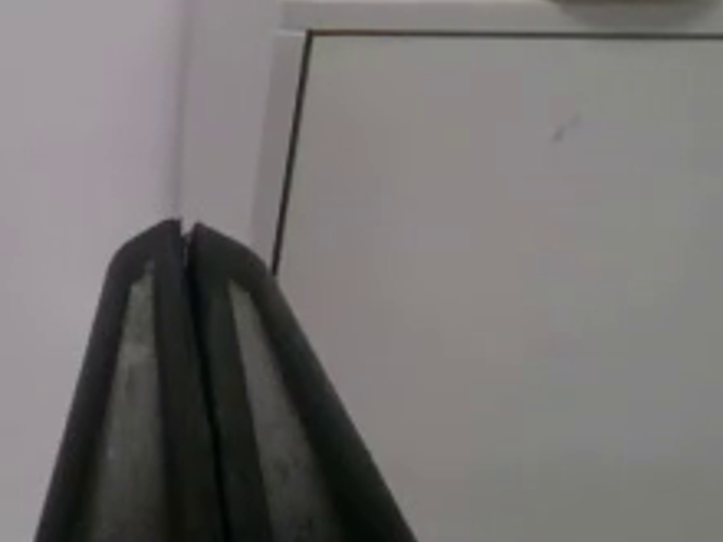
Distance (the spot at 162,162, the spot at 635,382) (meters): 0.28
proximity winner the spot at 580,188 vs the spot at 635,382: spot at 580,188
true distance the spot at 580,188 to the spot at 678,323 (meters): 0.07
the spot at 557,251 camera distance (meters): 0.35
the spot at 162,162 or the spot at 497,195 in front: spot at 497,195
